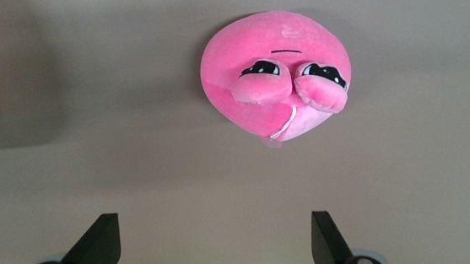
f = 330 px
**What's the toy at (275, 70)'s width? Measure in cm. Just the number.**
17.0

